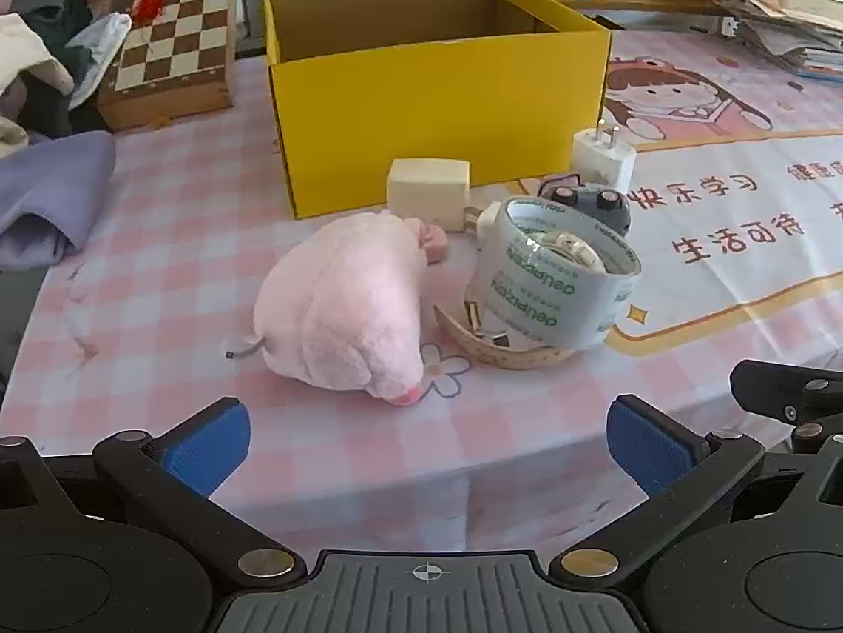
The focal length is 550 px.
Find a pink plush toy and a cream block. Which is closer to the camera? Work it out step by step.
Pink plush toy: at (347, 308), depth: about 23.0 cm
Cream block: at (428, 189), depth: about 35.2 cm
Comparison: 23.0 < 35.2
Answer: pink plush toy
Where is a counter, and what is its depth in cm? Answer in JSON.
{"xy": [169, 275], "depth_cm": 34.5}
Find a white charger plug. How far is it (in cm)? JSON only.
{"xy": [605, 160], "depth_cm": 35.9}
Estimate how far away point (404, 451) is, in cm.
25.0
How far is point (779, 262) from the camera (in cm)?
34.5
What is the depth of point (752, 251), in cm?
35.5
